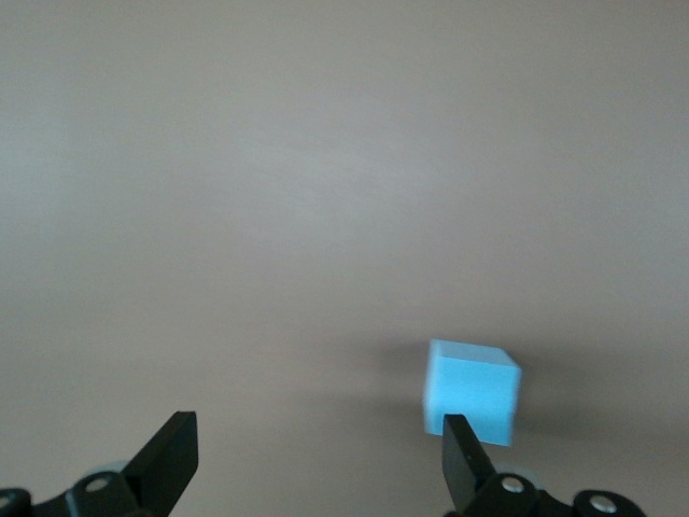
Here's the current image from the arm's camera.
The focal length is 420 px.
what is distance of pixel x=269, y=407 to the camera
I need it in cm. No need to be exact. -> Close to 39 centimetres.
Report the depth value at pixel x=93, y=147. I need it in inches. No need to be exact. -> Roughly 16 inches.
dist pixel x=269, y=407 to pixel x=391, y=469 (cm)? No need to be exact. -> 13 centimetres or so.
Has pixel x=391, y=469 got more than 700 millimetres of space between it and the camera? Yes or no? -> No
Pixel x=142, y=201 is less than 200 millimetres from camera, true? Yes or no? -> No
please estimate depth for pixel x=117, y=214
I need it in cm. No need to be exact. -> 40 centimetres.
